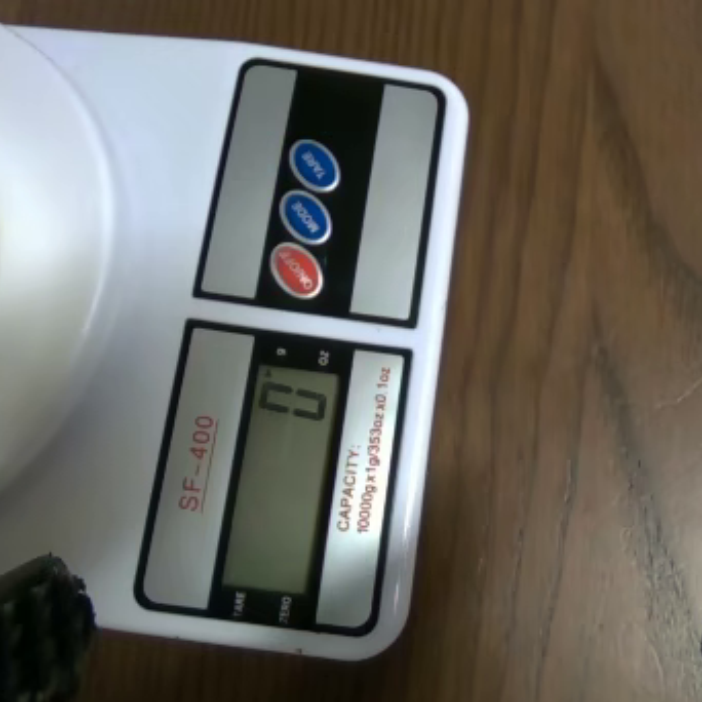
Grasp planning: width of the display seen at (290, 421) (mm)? I'd estimate 20 mm.
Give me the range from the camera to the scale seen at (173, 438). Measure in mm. Close to 158 mm.
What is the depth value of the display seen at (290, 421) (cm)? 16.0 cm.
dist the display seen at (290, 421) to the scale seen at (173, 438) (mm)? Roughly 28 mm.
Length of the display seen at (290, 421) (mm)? I'd put the display seen at (290, 421) at 52 mm.
